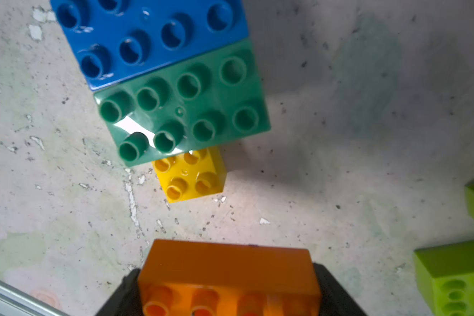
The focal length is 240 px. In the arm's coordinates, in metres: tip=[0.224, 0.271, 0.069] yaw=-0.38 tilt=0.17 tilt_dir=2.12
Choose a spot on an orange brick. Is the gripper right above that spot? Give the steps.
Orange brick: pixel (224, 262)
Where the gripper would land: (223, 276)
Error right in the picture ≈ 0.001 m
Error up in the picture ≈ 0.011 m
Picture right, in the arm's axes = (cos(yaw), sin(yaw)) = (cos(-0.38), sin(-0.38)) = (0.929, -0.371)
Picture up, in the arm's axes = (-sin(yaw), cos(yaw)) = (0.371, 0.929)
Move = error right × picture right + error up × picture up = 0.001 × (0.929, -0.371) + 0.011 × (0.371, 0.929) = (0.005, 0.010) m
New position = tip + move = (0.224, 0.271) + (0.005, 0.010) = (0.229, 0.281) m
Length of the move = √(0.005² + 0.010²) = 0.011 m
Lined up (within 0.02 m)? 0.011 < 0.02, so yes
